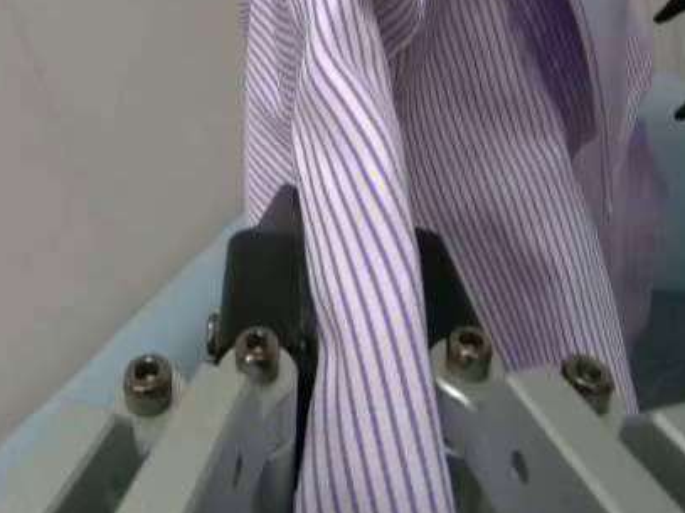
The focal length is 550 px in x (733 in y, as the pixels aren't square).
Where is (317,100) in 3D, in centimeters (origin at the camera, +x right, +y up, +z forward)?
(-0.6, 2.6, 12.2)

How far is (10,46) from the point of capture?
544mm

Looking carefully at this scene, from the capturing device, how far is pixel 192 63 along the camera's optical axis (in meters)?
0.71

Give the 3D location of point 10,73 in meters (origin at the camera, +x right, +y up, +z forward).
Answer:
(-0.360, 0.149, 0.546)

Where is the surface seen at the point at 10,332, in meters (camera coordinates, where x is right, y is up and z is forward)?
(-0.364, -0.063, 0.560)

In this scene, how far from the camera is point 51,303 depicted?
59.2 cm

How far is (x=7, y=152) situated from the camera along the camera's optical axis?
54.9 cm

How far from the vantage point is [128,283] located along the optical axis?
660 millimetres

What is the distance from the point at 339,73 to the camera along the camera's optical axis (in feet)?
0.41

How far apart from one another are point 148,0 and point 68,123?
0.16 metres

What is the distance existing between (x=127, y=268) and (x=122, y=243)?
0.03 meters

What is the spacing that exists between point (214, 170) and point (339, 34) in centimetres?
64.4

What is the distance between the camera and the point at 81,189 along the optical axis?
2.007ft

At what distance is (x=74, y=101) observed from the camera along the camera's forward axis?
601 millimetres

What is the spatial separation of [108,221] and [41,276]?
3.67 inches

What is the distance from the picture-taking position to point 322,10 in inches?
5.15
